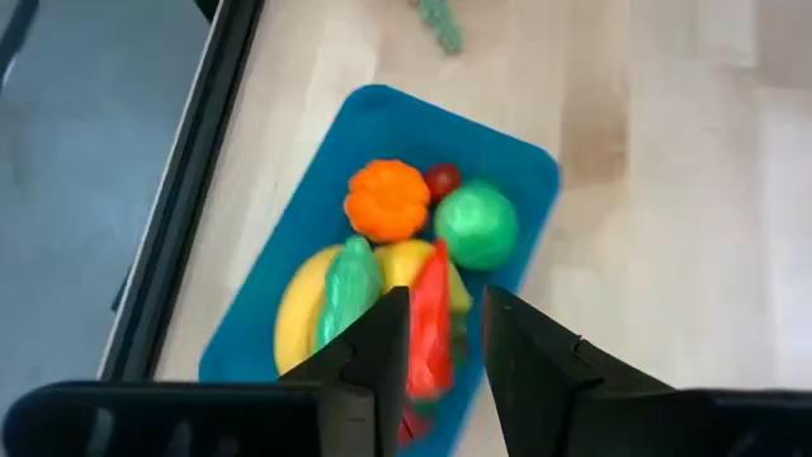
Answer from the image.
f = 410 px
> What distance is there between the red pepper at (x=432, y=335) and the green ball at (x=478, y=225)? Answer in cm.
Approximately 6.8 cm
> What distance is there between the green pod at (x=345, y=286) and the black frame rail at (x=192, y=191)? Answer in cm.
Approximately 13.2 cm
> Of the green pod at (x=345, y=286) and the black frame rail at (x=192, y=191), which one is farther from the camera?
The black frame rail
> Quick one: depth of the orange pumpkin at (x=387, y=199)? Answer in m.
Approximately 0.236 m
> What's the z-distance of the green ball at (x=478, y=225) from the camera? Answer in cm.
Approximately 22.4 cm
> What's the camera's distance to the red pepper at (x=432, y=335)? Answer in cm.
Approximately 19.0 cm
